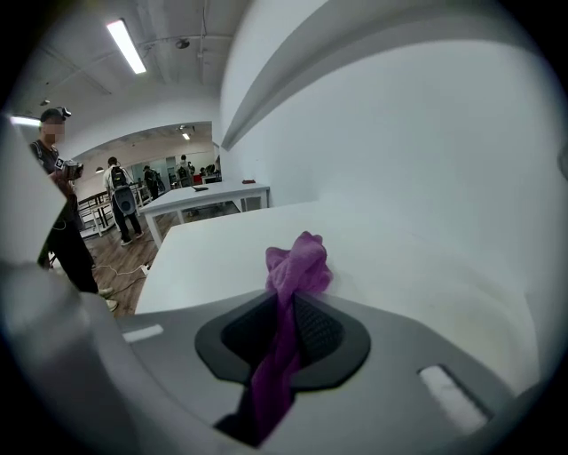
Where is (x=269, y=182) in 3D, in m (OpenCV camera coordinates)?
(-0.139, -0.332, 1.040)

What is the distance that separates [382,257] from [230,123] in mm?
1906

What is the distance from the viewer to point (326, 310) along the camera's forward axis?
0.07 metres

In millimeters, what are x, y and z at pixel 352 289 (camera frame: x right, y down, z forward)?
(93, 92, 166)

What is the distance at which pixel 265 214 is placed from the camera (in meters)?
0.43

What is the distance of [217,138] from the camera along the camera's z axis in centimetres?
262.8

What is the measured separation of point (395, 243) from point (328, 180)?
35.5 centimetres

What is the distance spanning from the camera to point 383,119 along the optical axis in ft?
0.89

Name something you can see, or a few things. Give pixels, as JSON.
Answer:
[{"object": "cloth", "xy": [301, 264]}]

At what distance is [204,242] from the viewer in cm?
27.9

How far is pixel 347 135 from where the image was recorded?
39.3 centimetres

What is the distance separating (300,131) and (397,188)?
20.79 inches

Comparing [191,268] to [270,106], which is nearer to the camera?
[191,268]

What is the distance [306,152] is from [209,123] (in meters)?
3.34

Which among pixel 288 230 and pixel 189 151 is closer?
pixel 288 230

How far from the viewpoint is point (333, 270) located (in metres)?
0.20

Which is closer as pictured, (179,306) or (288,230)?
(179,306)

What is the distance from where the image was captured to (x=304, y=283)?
113 millimetres
